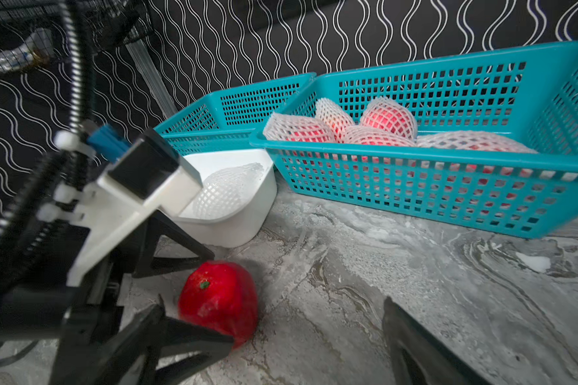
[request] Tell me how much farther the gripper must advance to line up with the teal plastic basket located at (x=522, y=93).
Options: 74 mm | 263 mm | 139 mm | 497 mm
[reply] 263 mm
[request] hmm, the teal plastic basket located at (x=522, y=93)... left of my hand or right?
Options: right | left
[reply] right
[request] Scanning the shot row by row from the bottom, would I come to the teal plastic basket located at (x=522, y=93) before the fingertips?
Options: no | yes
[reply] no
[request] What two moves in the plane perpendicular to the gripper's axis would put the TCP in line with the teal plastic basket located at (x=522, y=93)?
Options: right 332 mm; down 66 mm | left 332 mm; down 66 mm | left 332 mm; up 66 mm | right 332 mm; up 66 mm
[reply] right 332 mm; up 66 mm
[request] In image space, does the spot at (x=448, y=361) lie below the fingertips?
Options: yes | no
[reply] yes
